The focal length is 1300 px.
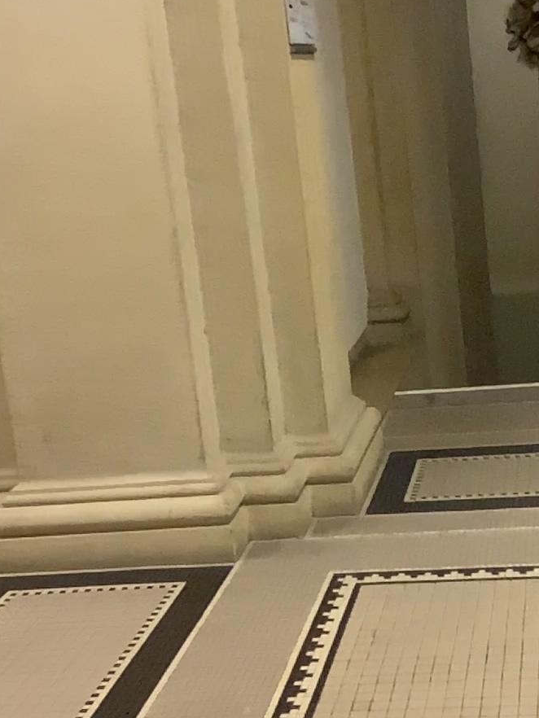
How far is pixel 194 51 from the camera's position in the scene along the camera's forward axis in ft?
13.6

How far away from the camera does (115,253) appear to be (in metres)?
4.15

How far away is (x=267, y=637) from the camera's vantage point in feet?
11.7

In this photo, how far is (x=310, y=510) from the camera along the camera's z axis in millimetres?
4469

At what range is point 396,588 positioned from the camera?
3809mm

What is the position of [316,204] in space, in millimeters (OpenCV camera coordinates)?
(172, -563, 4715)

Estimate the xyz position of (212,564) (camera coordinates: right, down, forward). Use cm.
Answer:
(-17, 65, 416)

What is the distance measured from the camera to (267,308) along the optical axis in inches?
175

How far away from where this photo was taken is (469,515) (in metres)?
4.29

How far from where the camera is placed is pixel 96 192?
13.5 ft

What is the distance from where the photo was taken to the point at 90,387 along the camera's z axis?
4270mm

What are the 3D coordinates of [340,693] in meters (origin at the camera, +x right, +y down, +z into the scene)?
(0.18, 0.81, 3.19)
